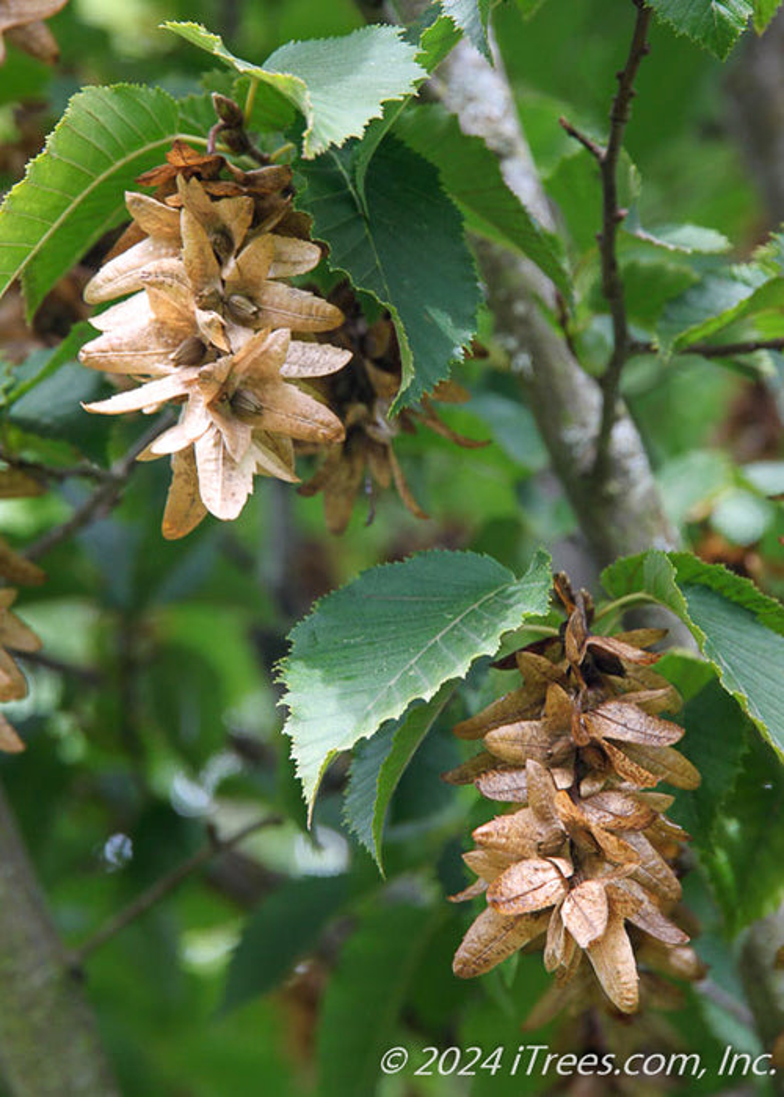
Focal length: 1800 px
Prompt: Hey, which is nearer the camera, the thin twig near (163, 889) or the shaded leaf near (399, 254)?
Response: shaded leaf

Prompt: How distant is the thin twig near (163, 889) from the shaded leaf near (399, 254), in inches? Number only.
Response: 7.1

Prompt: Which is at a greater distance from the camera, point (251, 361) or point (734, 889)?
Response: point (734, 889)

